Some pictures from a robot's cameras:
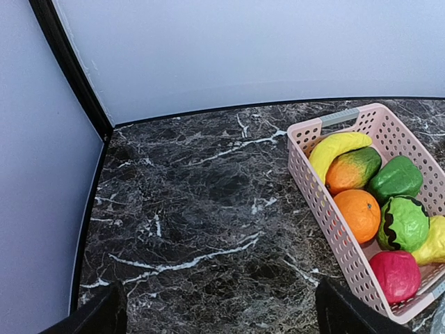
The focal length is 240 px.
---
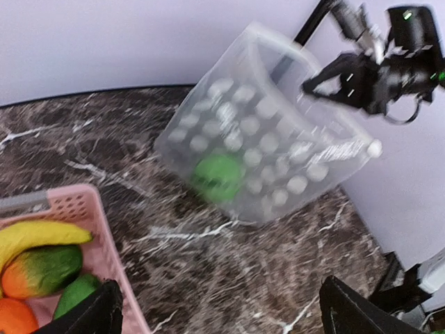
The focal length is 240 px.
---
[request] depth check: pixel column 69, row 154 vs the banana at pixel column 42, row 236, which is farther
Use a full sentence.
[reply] Given pixel column 69, row 154 and the banana at pixel column 42, row 236, the farther one from the lens is pixel column 69, row 154.
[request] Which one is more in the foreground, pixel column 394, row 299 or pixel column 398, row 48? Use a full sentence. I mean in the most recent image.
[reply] Of pixel column 394, row 299 and pixel column 398, row 48, the shallower in depth is pixel column 398, row 48.
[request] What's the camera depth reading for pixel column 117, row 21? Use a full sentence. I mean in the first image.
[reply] Looking through the camera, pixel column 117, row 21 is about 35.7 cm away.
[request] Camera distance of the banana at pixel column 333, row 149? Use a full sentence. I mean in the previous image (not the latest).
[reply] From the lens, the banana at pixel column 333, row 149 is about 31.3 cm away.
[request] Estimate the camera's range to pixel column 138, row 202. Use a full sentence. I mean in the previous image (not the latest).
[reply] The distance from the camera to pixel column 138, row 202 is 38.2 cm.
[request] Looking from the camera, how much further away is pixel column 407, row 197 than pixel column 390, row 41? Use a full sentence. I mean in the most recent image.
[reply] Taking pixel column 390, row 41 as the reference, pixel column 407, row 197 is farther away by 29.3 cm.
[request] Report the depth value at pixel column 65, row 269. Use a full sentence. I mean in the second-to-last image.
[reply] The camera depth at pixel column 65, row 269 is 32.4 cm.
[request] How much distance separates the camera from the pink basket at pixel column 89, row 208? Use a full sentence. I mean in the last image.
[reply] As far as I can tell, the pink basket at pixel column 89, row 208 is 29.3 cm from the camera.
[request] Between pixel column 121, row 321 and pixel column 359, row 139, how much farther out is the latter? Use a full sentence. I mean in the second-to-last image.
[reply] The depth offset of pixel column 359, row 139 relative to pixel column 121, row 321 is 25.5 cm.
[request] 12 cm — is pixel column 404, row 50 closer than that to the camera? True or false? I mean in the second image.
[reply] False.
